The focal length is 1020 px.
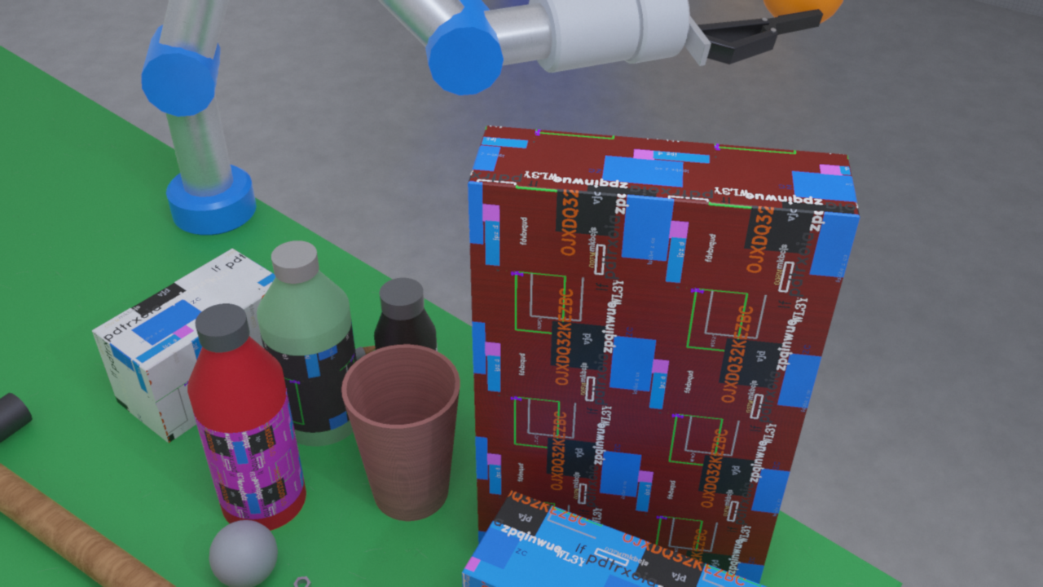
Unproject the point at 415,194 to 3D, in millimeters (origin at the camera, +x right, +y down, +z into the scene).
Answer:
(-237, -220, 2263)

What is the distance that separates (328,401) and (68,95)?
638 millimetres

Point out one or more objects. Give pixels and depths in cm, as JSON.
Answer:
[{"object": "bottle", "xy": [244, 421], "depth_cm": 62.7}, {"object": "cup", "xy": [407, 450], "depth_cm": 64.4}]

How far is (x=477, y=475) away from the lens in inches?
24.71

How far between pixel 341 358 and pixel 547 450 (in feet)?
0.61

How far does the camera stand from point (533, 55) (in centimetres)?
83.7

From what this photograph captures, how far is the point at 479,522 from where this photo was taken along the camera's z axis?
0.66 metres

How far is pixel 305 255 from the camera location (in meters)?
0.68

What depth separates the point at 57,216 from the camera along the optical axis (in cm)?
97.3

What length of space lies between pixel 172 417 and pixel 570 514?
12.85 inches

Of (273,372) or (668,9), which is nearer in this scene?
(273,372)

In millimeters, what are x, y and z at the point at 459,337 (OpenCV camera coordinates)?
(-51, 36, 848)

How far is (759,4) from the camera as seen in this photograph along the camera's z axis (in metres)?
3.04

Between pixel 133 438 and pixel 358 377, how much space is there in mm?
209

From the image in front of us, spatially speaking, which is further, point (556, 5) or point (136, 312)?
point (556, 5)

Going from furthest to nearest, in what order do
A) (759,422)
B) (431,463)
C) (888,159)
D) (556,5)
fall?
(888,159), (556,5), (431,463), (759,422)

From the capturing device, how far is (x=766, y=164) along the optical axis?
50.2 centimetres

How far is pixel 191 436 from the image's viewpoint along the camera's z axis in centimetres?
76.1
